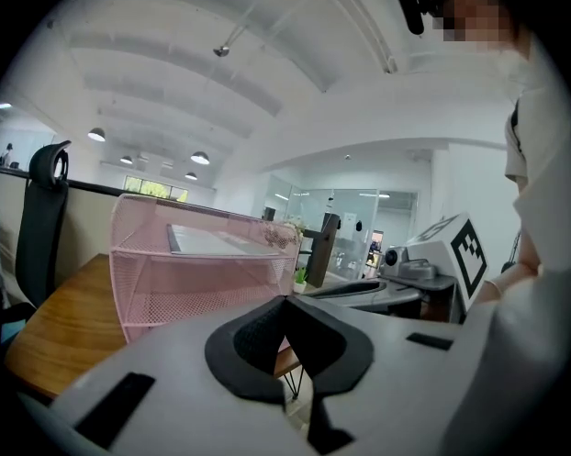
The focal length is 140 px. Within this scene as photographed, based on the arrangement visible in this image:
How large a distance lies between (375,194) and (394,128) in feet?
6.256

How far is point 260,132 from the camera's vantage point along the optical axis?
331.8 centimetres

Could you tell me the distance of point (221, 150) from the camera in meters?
4.412

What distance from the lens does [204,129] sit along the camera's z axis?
3322 mm

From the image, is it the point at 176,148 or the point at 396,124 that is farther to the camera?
the point at 176,148

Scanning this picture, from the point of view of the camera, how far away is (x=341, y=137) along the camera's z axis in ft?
5.289

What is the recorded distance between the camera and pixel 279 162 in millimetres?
2566

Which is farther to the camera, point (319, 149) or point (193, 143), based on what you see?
point (193, 143)

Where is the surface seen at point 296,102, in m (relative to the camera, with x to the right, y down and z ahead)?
(0.229, -2.677, 2.337)

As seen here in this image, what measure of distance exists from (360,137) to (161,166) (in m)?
6.639

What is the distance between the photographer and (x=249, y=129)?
135.28 inches

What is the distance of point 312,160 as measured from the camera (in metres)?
2.185

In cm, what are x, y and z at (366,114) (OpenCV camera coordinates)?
(105.4, -147.7, 133.9)

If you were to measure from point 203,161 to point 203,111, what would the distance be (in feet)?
4.480

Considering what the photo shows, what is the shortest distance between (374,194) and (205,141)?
533.1cm

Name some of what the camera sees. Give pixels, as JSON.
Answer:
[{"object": "notebook", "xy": [219, 243]}]

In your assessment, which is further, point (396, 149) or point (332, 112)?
point (332, 112)

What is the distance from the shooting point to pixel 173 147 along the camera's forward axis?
3.927 m
